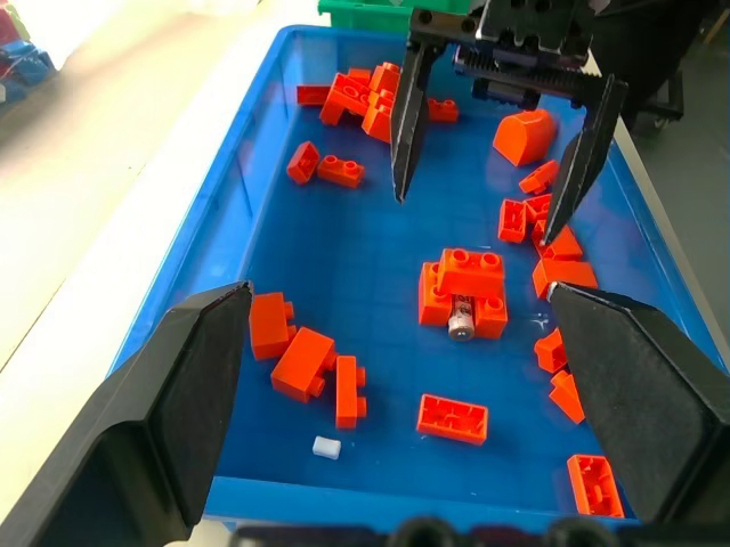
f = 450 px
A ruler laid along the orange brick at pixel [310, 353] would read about 31 mm.
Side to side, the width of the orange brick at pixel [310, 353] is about 20 mm.
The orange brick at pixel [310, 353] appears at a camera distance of 207 mm.
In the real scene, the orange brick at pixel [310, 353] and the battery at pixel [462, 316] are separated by 79 mm, point to point.
